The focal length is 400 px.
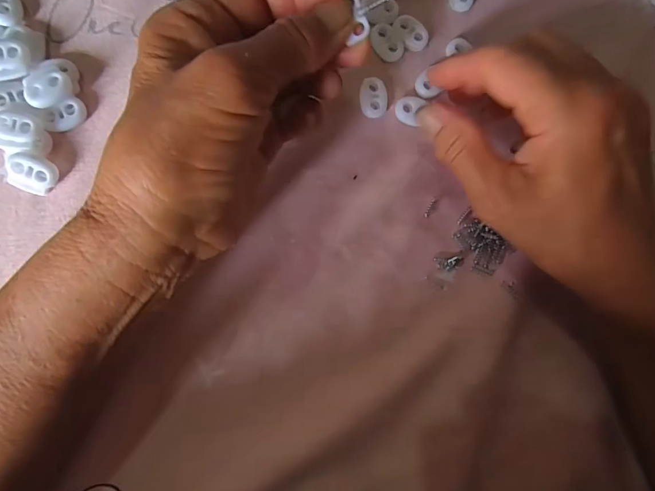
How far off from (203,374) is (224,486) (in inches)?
2.15

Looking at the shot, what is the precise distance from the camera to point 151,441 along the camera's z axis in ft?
0.691

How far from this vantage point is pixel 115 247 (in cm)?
13.3

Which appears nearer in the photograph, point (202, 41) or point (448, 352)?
point (202, 41)

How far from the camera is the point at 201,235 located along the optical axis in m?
0.151

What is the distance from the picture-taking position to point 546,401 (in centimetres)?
23.7

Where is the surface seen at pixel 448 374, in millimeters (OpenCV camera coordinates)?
(65, 68, 217)

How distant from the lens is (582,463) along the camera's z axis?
0.237 m

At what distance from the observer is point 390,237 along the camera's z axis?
0.743ft

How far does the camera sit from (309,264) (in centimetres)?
22.0

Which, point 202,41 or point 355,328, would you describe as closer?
point 202,41

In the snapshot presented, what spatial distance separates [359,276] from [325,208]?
4.2 cm

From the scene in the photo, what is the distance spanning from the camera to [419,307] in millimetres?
225

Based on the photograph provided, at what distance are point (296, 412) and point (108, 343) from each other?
103 millimetres

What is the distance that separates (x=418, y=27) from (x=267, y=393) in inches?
8.64

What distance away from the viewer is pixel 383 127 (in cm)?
22.5

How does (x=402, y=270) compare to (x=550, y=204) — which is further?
(x=402, y=270)

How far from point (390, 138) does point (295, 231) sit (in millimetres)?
76

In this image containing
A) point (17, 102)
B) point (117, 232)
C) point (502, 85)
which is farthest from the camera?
point (17, 102)

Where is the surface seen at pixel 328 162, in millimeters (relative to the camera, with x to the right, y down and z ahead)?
(0, -47, 224)

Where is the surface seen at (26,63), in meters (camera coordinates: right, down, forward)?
(-0.149, -0.090, 0.196)

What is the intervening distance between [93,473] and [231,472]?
6.8cm

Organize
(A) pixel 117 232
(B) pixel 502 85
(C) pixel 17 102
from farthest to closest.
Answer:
(C) pixel 17 102 > (B) pixel 502 85 > (A) pixel 117 232
